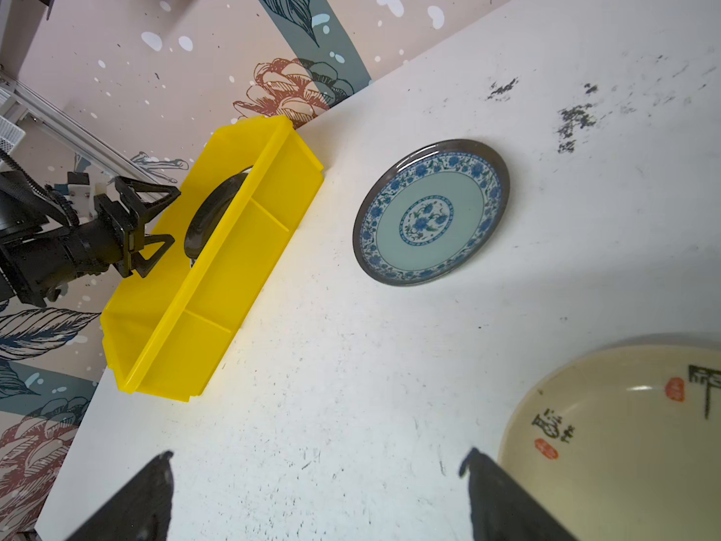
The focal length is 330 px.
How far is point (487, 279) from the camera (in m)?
0.259
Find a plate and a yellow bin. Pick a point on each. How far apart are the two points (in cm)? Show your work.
Plate: at (431, 211), depth ≈ 32.2 cm
Yellow bin: at (174, 315), depth ≈ 37.7 cm
Offset in the image plane ≈ 29.4 cm
Depth offset = 37.7 − 32.2 = 5.5 cm
Straight-line distance = √(offset in the image plane² + depth offset²) = √(29.4² + 5.5²) = 29.9 cm
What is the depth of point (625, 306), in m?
0.200
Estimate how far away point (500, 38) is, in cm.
36.9
